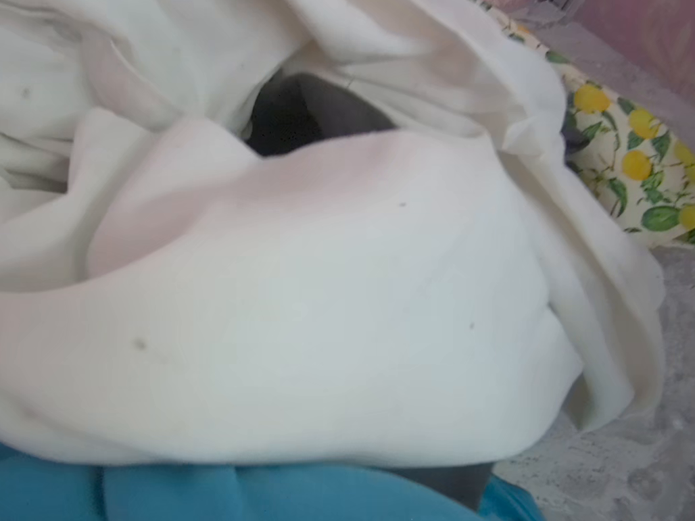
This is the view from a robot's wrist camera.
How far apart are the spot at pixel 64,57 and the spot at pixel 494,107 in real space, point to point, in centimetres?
17.7 centimetres
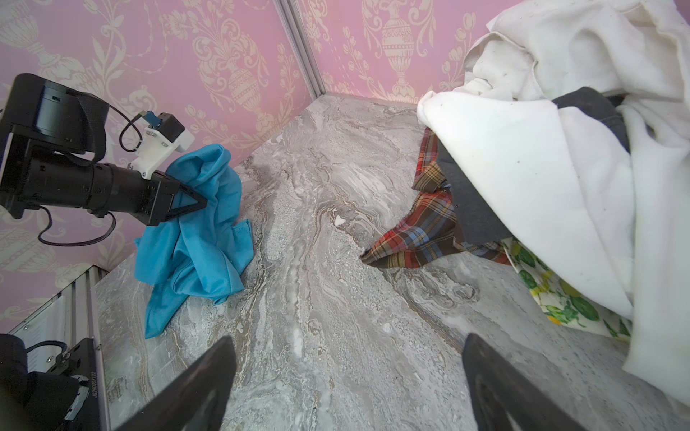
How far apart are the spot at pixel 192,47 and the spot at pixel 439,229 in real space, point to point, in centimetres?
63.8 centimetres
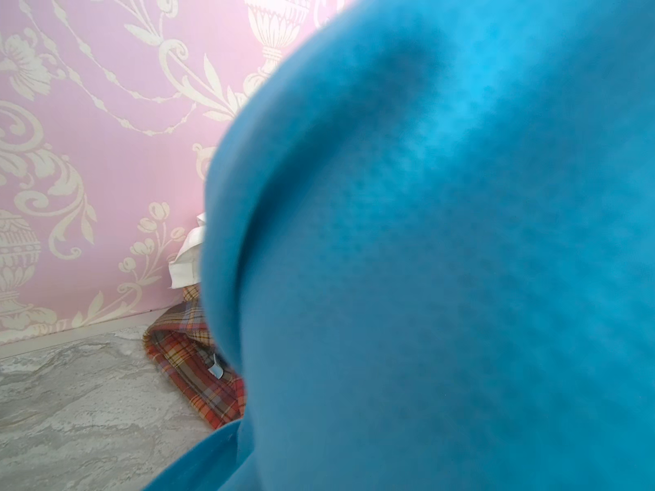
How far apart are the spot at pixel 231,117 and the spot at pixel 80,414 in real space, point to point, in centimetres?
33.4 centimetres
